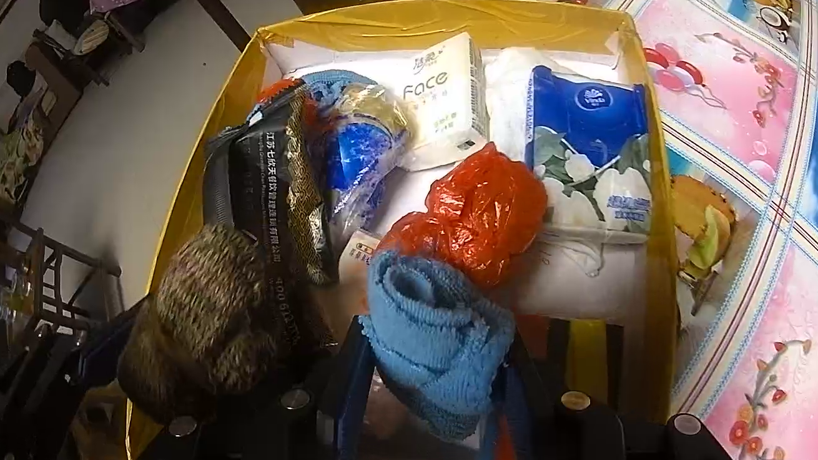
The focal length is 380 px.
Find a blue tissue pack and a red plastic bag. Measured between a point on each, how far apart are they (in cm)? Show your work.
Blue tissue pack: pixel (593, 145), depth ≈ 14.4 cm
Red plastic bag: pixel (481, 220), depth ≈ 12.2 cm
Difference across the image ≈ 5.9 cm
Depth difference = 14.4 - 12.2 = 2.2 cm
Distance = √(difference across the image² + depth difference²) = √(5.9² + 2.2²) = 6.3 cm
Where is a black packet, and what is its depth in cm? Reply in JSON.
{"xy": [275, 195], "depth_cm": 15.1}
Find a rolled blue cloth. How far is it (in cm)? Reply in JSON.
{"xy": [437, 339], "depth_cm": 9.8}
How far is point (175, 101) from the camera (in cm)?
171.3
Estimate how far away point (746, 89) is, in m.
0.177
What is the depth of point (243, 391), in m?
0.092
